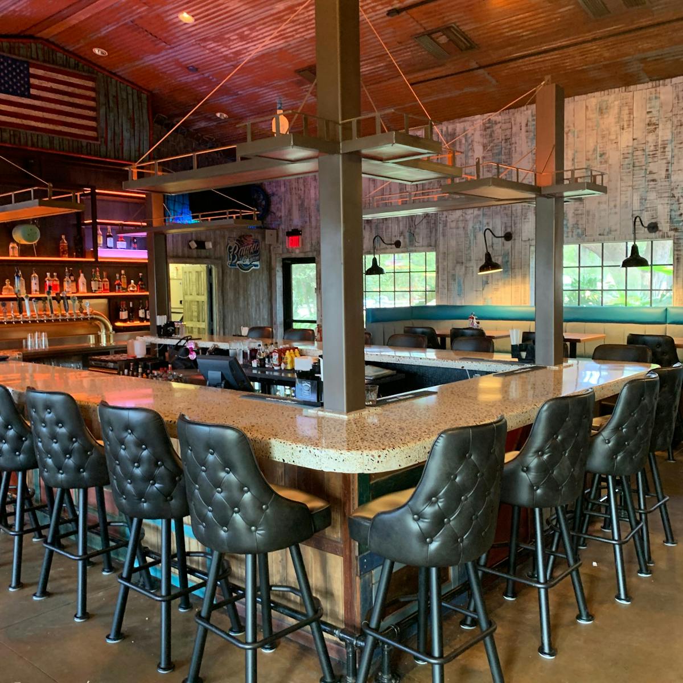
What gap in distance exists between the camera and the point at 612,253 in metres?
8.98

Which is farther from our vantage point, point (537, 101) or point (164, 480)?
point (537, 101)

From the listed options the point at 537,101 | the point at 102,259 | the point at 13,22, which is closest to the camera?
the point at 537,101

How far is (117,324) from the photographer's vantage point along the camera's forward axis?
975cm

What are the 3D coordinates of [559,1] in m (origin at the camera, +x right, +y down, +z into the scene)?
(2.10, -3.26, 6.37)

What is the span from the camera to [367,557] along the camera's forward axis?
2.75m

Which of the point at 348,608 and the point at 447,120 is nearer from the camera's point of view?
the point at 348,608

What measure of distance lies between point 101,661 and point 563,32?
7.03 meters

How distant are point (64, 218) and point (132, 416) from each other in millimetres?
7451

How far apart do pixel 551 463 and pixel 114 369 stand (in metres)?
5.04

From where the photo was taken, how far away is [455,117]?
1001 cm

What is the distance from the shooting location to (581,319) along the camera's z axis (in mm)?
9078

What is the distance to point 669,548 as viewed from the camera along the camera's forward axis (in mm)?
3963

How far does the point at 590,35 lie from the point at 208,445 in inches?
261

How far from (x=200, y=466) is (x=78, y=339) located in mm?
6117

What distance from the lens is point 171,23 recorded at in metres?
7.69

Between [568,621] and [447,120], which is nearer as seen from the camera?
[568,621]

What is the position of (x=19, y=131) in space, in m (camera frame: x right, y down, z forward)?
(-4.17, -2.72, 8.58)

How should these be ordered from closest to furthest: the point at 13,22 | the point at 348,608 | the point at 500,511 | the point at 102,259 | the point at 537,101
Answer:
the point at 348,608, the point at 500,511, the point at 537,101, the point at 13,22, the point at 102,259

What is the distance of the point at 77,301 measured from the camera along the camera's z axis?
888 centimetres

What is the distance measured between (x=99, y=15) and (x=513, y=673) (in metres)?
8.04

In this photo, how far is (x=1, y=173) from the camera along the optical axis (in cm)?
843

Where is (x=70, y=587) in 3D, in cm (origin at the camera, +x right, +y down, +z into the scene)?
(-145, 132, 355)
